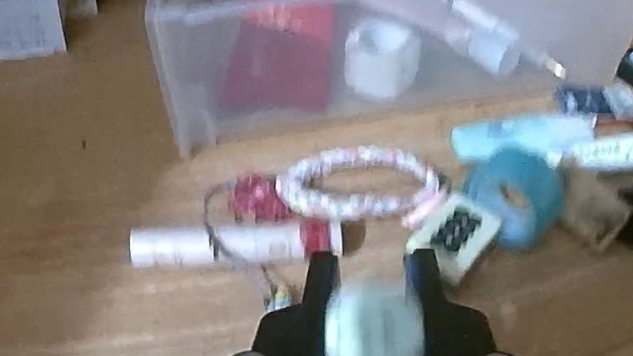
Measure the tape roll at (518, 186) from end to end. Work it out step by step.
Physical size ≈ 3.7 cm
Opposite edges: (491, 155), (545, 231)
Size in the image = √((545 − 491)² + (231 − 155)²) = 93 px
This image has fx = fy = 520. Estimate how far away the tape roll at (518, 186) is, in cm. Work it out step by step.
Distance = focal length × physical size / size in the image = 520 × 3.7 / 93 = 20.7 cm
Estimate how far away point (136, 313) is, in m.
0.175
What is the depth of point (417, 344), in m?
0.086
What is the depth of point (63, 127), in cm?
24.2
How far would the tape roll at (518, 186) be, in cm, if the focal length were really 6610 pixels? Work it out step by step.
Distance = focal length × physical size / size in the image = 6610 × 3.7 / 93 = 263.0 cm
